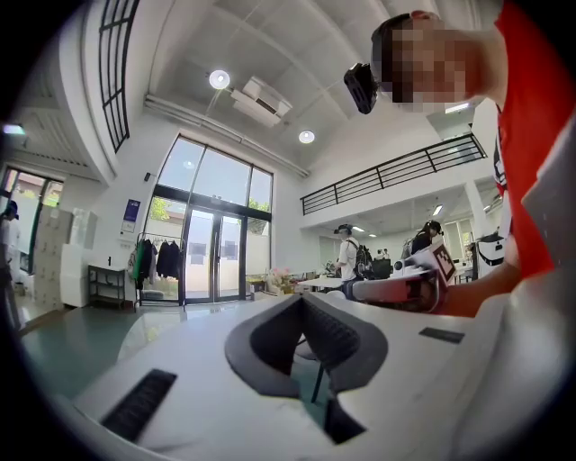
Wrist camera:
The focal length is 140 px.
Point 287,227 from point 193,194, distance in feet?
Just about 10.7 ft.
Point 273,227 from point 176,155, distance in feet?
Just about 12.3 ft.
Point 292,262 from point 280,213, distance in feet?
Just about 6.0 ft.
How far is point 344,191 from where the picture was taken in feet?
Depth: 14.3 ft.
From the camera, how far is point 287,227 in feet?
Roughly 16.5 ft.
